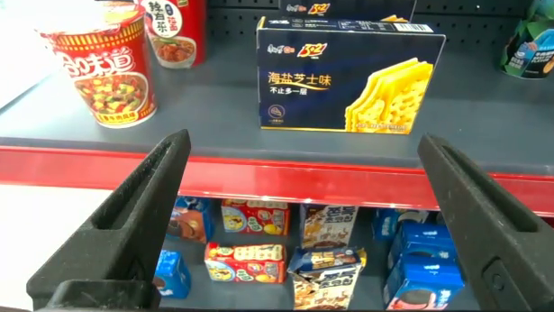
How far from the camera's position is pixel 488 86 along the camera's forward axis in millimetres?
383

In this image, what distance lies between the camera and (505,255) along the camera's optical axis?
74 mm

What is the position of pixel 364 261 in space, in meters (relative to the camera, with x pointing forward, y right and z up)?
(0.467, 0.140, -0.168)

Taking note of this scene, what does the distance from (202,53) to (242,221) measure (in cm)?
37.2

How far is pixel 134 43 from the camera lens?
26.8 cm

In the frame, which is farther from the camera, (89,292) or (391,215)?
(391,215)

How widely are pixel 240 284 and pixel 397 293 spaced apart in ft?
0.96

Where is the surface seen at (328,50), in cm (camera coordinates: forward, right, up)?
(25.1, 4.4, 9.0)

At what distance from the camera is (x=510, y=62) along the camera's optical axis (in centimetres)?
40.7

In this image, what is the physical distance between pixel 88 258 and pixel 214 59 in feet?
1.31

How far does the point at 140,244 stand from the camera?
0.08m

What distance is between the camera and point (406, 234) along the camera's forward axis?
1.789 feet

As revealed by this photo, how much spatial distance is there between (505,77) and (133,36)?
471mm

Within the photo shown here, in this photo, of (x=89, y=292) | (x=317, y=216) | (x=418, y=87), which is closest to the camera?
(x=89, y=292)

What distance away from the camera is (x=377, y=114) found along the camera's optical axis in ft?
0.93

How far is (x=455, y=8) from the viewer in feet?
1.39

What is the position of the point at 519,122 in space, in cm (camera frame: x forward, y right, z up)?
(32.4, 27.2, 3.8)

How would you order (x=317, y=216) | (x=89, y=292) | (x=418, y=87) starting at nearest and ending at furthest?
(x=89, y=292) → (x=418, y=87) → (x=317, y=216)

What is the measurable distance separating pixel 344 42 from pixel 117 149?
0.23 metres

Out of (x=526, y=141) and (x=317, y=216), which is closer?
(x=526, y=141)

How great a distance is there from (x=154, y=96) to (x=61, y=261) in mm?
281

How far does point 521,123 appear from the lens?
320 mm

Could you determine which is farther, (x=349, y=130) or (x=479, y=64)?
(x=479, y=64)
